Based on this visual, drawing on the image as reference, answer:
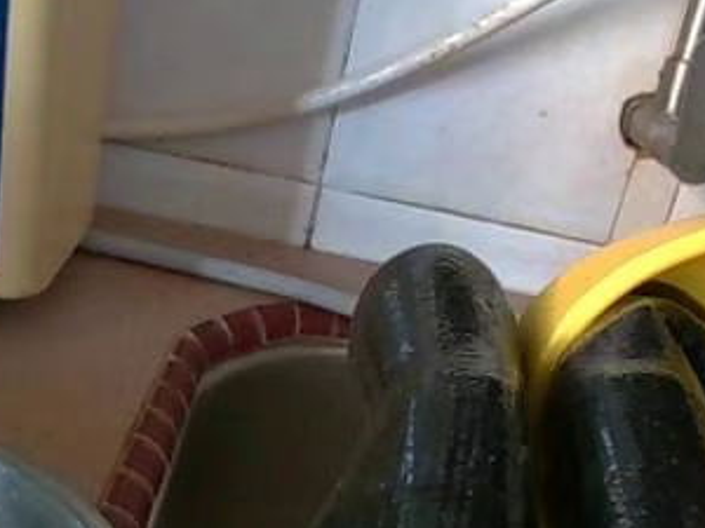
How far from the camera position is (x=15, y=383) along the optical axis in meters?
0.344

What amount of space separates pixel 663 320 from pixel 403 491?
36 mm

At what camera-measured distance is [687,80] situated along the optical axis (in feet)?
1.384

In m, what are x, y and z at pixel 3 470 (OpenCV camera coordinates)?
(-0.086, 0.051, 0.245)

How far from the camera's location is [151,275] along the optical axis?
44.2 centimetres

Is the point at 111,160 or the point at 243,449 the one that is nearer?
the point at 243,449

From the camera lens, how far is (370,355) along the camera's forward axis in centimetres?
9.0

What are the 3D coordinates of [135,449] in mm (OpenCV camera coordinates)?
(-71, 62, 324)

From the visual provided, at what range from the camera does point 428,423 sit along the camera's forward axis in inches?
2.69

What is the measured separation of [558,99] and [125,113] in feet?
0.718

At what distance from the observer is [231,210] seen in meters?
0.505

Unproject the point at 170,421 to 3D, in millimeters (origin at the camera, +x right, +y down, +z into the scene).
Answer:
(-64, 56, 347)

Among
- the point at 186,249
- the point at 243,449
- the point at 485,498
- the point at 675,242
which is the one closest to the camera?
the point at 485,498

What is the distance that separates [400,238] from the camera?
51.0cm

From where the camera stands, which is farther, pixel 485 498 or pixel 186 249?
pixel 186 249

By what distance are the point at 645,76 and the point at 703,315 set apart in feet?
1.362

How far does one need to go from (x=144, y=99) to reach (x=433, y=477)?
44.5 cm

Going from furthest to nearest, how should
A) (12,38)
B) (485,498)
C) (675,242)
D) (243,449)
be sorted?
(243,449)
(12,38)
(675,242)
(485,498)

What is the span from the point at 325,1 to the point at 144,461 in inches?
9.85

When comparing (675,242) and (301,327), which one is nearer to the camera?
(675,242)

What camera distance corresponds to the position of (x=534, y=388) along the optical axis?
3.36 inches

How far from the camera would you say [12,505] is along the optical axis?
0.243m

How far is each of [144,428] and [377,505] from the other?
284 millimetres
